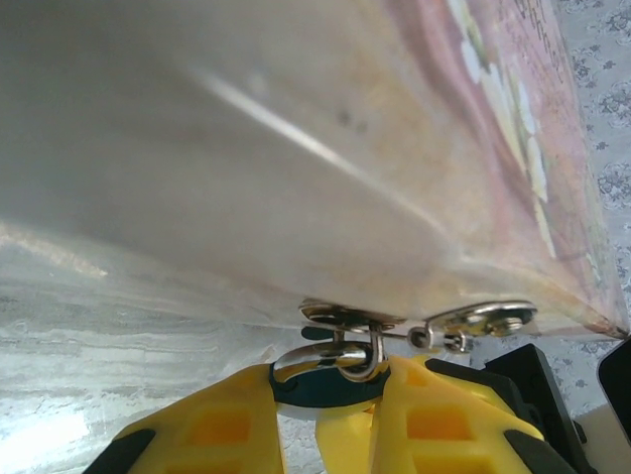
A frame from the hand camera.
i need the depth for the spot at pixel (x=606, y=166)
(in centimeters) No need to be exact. 56 cm
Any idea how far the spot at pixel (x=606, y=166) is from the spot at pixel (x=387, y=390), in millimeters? 643 mm
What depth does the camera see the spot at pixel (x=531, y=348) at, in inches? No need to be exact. 6 in
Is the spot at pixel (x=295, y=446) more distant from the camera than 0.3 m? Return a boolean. false
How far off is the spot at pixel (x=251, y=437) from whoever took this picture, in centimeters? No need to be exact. 6 cm
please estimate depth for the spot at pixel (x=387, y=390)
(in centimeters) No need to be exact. 8 cm
